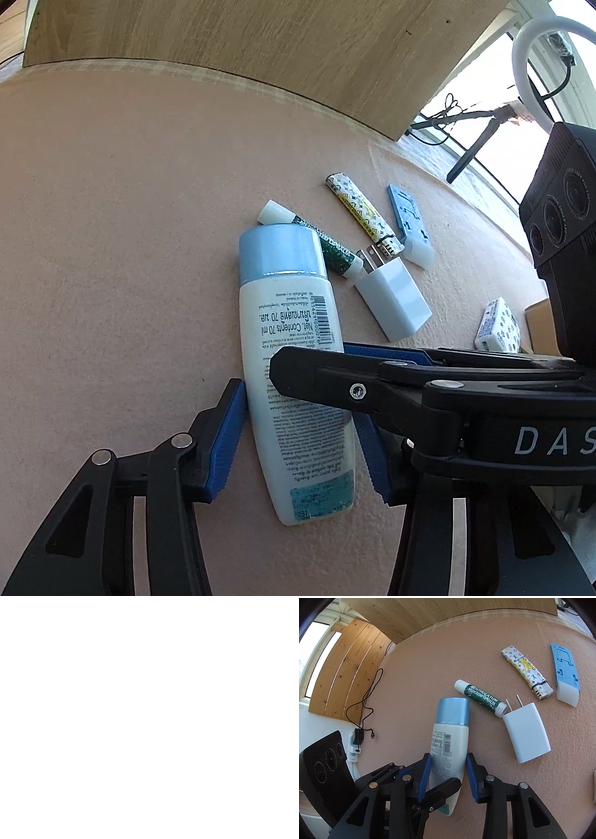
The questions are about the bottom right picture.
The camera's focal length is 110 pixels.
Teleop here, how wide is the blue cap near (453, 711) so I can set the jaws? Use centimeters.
3.4cm.
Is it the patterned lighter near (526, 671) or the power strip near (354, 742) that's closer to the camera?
The patterned lighter.
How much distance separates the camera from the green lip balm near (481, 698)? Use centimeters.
11.6cm.
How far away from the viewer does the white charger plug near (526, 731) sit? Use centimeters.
8.1cm.
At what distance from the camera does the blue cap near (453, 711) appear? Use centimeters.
11.3cm.
